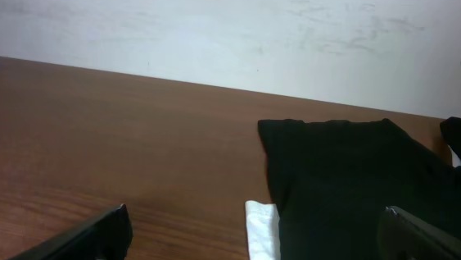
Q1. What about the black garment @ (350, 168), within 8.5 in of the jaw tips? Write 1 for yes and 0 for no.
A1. 0

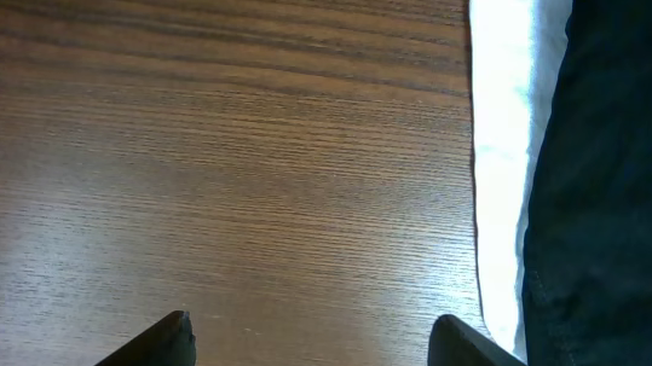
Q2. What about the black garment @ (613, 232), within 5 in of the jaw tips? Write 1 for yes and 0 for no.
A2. 0

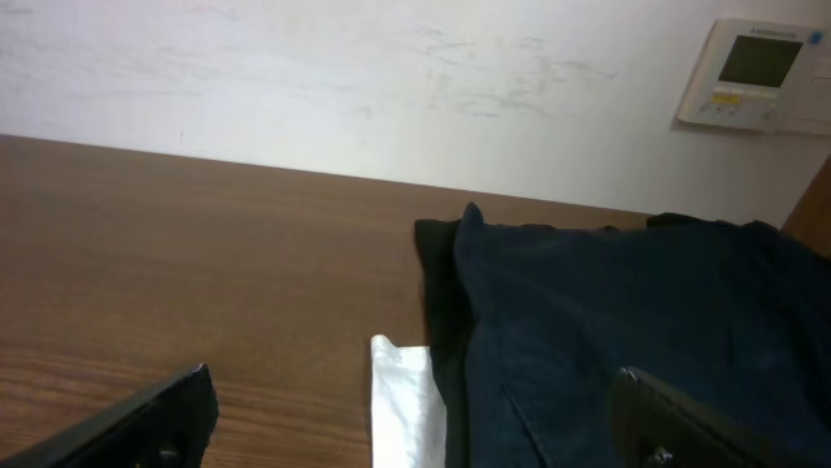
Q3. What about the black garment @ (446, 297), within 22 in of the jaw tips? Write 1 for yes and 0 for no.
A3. 1

